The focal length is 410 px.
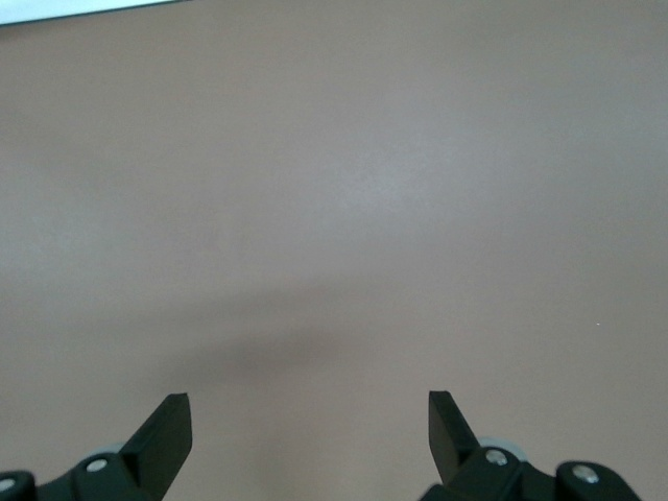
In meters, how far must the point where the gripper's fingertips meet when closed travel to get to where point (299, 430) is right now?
0.545

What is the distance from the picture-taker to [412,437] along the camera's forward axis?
65.4cm

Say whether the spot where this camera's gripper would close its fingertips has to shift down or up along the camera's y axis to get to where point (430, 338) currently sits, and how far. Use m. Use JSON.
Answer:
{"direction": "down", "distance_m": 0.078}

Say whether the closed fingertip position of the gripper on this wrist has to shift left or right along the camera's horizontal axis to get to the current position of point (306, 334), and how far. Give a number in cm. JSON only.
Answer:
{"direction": "left", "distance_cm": 3.7}

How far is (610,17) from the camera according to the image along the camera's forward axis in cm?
60.3

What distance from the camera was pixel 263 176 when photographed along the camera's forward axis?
625 mm

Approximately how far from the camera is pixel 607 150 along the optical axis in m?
0.615

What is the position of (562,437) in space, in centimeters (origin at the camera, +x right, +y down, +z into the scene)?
(36.7, 30.2, 65.0)

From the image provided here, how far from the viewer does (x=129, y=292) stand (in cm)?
64.0

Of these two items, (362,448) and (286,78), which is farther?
(362,448)

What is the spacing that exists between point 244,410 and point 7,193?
509 millimetres

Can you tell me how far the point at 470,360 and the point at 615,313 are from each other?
24.1cm

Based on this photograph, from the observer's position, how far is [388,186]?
0.624 metres

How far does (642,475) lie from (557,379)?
0.214 m

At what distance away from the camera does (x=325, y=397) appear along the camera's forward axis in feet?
2.135

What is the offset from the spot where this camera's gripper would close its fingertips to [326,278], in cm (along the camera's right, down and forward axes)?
(-0.6, -1.9, 47.3)

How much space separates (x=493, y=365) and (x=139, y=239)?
0.596 meters

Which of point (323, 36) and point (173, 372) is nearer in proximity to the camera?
point (323, 36)

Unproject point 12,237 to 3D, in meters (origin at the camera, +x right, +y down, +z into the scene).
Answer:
(-0.516, -0.023, 0.635)

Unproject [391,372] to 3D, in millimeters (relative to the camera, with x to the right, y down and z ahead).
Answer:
(89, 192, 646)

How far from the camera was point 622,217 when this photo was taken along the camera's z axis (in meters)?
0.622

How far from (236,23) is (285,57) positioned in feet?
0.298

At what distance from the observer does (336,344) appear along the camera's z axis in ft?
2.113

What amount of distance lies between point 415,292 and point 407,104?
29.0cm
